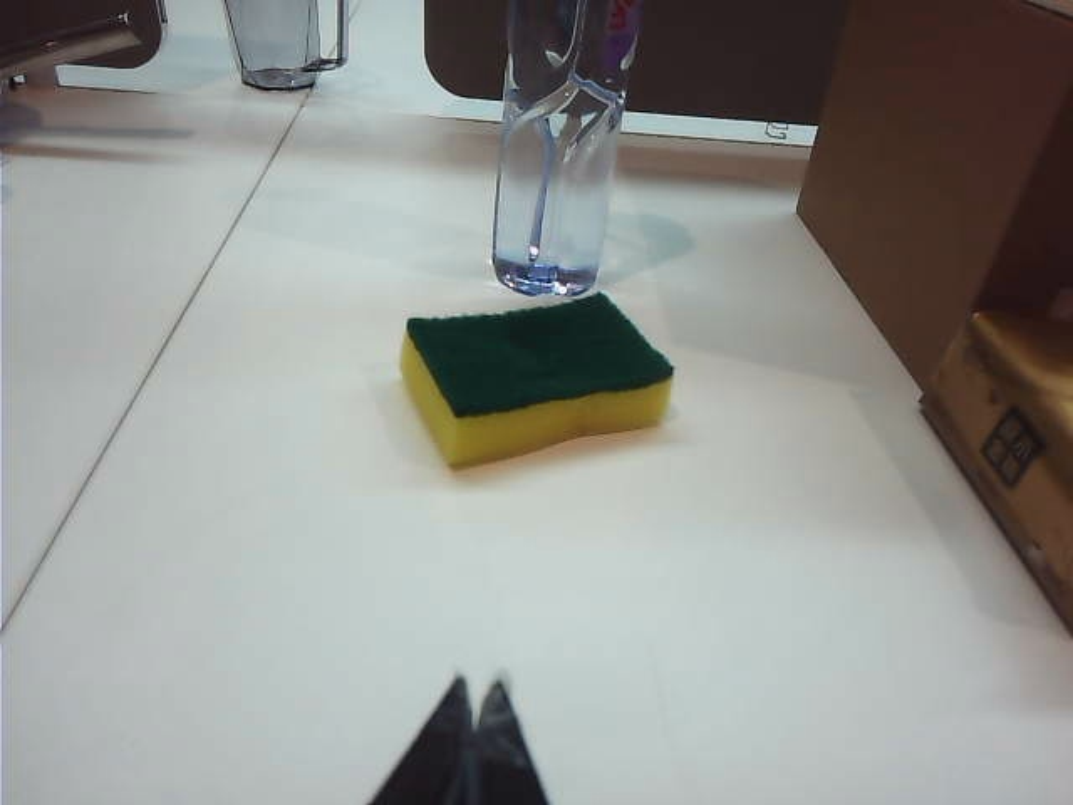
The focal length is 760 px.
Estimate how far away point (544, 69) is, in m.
0.36
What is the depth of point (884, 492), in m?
0.33
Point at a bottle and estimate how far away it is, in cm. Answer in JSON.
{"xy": [572, 49], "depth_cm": 35.4}
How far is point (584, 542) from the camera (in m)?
0.29
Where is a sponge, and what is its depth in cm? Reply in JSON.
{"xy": [520, 381], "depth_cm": 31.8}
